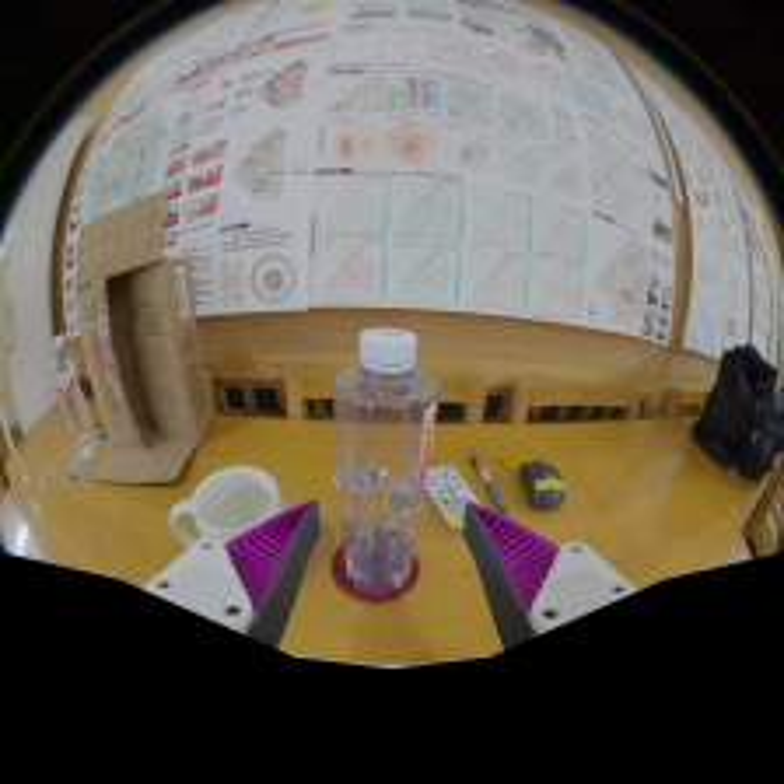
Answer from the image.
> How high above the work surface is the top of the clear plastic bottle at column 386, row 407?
It reaches 23.6 centimeters.
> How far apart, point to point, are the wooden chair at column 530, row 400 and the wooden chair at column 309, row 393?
I'd say 41.4 centimeters.
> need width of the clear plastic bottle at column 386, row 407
I'd put it at 5.6 centimeters.
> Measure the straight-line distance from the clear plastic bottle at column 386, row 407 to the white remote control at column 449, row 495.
Close to 25.4 centimeters.
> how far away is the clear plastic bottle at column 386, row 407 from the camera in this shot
I'd estimate 16.0 centimeters.
